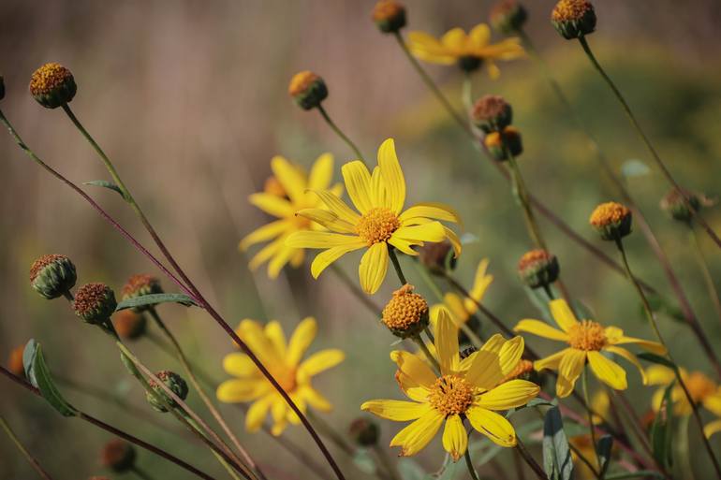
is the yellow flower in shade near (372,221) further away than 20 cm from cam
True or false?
true
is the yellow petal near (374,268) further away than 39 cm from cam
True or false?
false
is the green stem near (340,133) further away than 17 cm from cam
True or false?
true
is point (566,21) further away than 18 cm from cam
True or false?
true
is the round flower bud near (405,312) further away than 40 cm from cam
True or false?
false
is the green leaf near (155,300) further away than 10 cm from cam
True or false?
true
